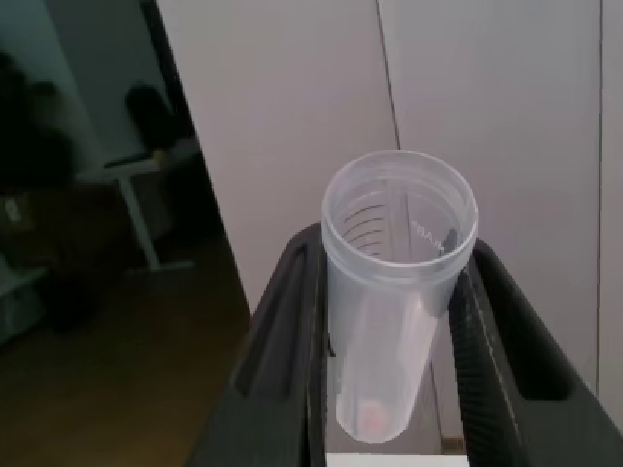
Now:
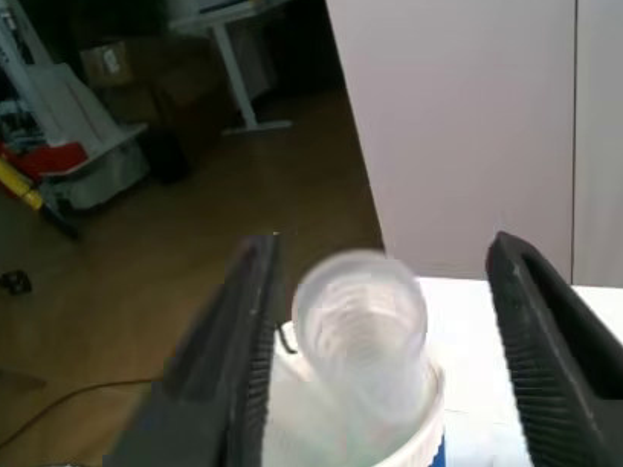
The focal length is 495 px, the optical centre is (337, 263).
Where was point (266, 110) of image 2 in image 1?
[168, 252]
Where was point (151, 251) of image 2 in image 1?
[46, 402]
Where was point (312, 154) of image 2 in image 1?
[214, 295]
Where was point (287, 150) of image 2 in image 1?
[190, 291]
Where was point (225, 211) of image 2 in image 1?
[126, 355]
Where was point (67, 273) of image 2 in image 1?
out of view
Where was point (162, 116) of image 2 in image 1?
[63, 261]
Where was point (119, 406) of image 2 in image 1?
out of view
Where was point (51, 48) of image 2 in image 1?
out of view
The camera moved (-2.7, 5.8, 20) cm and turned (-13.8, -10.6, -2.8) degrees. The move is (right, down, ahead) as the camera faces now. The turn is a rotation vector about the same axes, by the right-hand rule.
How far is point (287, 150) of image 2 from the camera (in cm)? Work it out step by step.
Same point in image 1: (190, 291)
Lens distortion: small
With the camera's turn undone = (190, 291) rotated by (13.8, 10.6, 2.8) degrees = (286, 167)
Parallax in y = 167 - 150 = 17 px
Pixels from centre = 167 - 263 = -96 px
Depth = (focal length * move down - pixels from centre * move ahead) / parallax = (495 * 5.8 - (-96) * 20) / 17 = (2871 - (-1920)) / 17 = 4791 / 17 = 281.8 cm
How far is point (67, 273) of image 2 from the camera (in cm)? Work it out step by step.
Same point in image 1: out of view, so can't triangulate
Depth: about 228.2 cm
